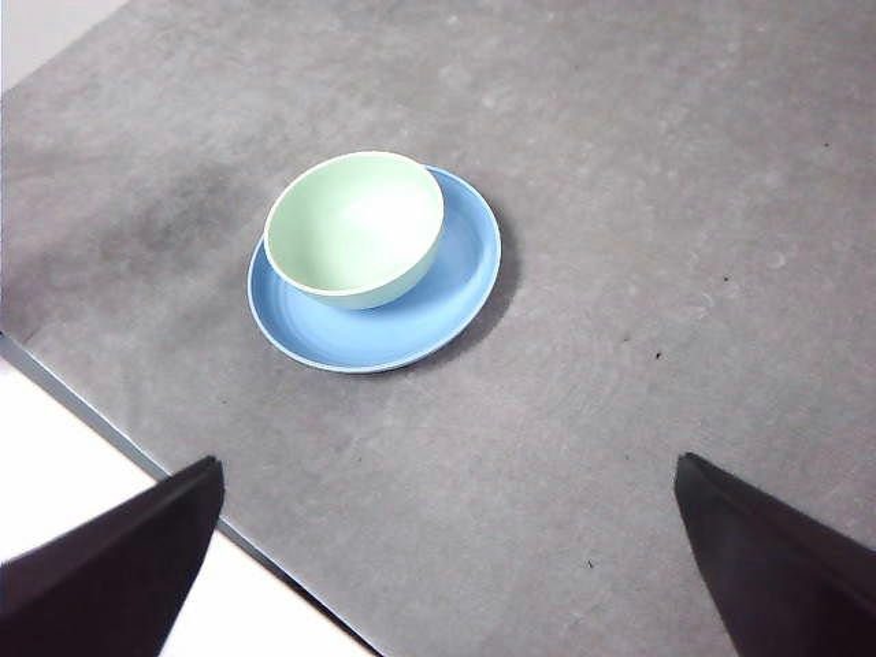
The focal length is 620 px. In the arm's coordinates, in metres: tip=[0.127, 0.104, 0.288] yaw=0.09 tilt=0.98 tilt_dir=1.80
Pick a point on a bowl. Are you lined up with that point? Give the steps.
Bowl: pixel (353, 227)
Spot straight below the gripper: (542, 653)
Offset right in the image ≈ -0.123 m
Offset up in the image ≈ 0.301 m
Image right, in the arm's axes = (cos(yaw), sin(yaw)) = (cos(0.09), sin(0.09)) = (0.996, 0.090)
Image up, in the arm's axes = (-sin(yaw), cos(yaw)) = (-0.090, 0.996)
Move = offset right * image right + offset up * image up = -0.123 * (0.996, 0.090) + 0.301 * (-0.090, 0.996) = (-0.150, 0.289) m
New position = tip + move = (0.127, 0.104) + (-0.150, 0.289) = (-0.023, 0.393) m
Distance to move = sqrt((-0.150)^2 + 0.289^2) = 0.326 m
Lined up (within 0.02 m)? 0.326 >= 0.02, so no
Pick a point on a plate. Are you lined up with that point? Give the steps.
Plate: pixel (438, 303)
Spot straight below the gripper: (542, 653)
Offset right in the image ≈ -0.056 m
Offset up in the image ≈ 0.231 m
Image right, in the arm's axes = (cos(yaw), sin(yaw)) = (cos(0.09), sin(0.09)) = (0.996, 0.090)
Image up, in the arm's axes = (-sin(yaw), cos(yaw)) = (-0.090, 0.996)
Move = offset right * image right + offset up * image up = -0.056 * (0.996, 0.090) + 0.231 * (-0.090, 0.996) = (-0.077, 0.225) m
New position = tip + move = (0.127, 0.104) + (-0.077, 0.225) = (0.050, 0.329) m
Distance to move = sqrt((-0.077)^2 + 0.225^2) = 0.238 m
Lined up (within 0.02 m)? 0.238 >= 0.02, so no
